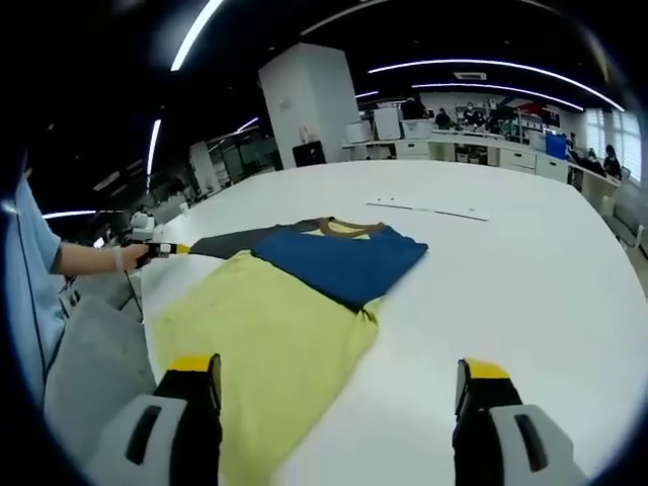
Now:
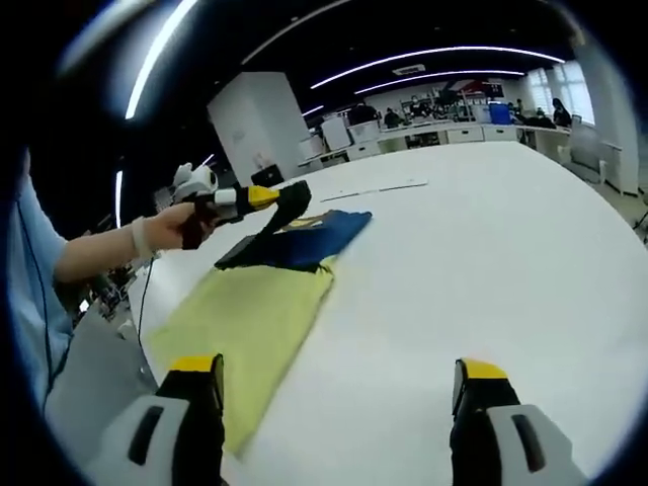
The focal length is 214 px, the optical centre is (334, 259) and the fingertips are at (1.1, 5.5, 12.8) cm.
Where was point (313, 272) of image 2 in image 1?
[354, 313]
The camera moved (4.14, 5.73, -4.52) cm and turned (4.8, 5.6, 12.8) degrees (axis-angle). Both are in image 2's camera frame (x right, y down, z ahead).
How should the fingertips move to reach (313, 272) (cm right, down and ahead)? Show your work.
In image 1: (354, 313)
Lens distortion: small
Without the rotation = (354, 313) rotated by (-4.8, -5.6, -12.8) degrees = (347, 328)
Parallax in y = 328 - 272 = 56 px
Pixels from centre = 328 - 259 = 69 px
Depth = (focal length × move down - pixels from centre × move ahead) / parallax = (214 × 5.73 - 69 × (-4.52)) / 56 = (1226.22 - (-311.88)) / 56 = 1538.1 / 56 = 27.5 cm
Right of the camera = (x - centre x) × depth / focal length = (313 - 334) × 27.5 / 214 = -2.7 cm
Down from the camera = (y - centre y) × depth / focal length = (272 - 259) × 27.5 / 214 = 1.7 cm
From the fingertips = (right, down, depth) - fingertips = (-2.7, 1.7, 27.5) - (1.1, 5.5, 12.8) = (-3.8, -3.8, 14.7) cm
Between the fingers? no
